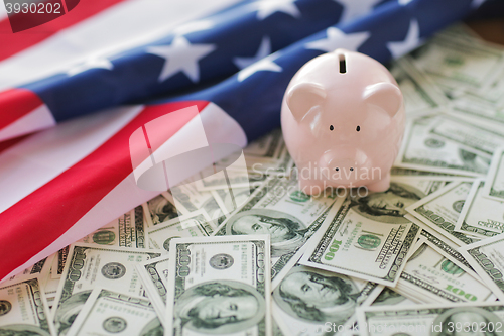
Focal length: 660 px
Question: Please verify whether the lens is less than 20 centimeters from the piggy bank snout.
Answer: no

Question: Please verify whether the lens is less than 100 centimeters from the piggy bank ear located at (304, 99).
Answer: yes

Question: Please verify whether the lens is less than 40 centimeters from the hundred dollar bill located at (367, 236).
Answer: no

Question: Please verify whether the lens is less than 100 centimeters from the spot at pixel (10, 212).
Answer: yes

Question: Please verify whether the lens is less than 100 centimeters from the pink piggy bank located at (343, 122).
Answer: yes

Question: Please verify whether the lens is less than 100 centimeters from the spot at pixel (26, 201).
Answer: yes

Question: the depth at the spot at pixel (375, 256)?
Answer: roughly 49.1 centimeters

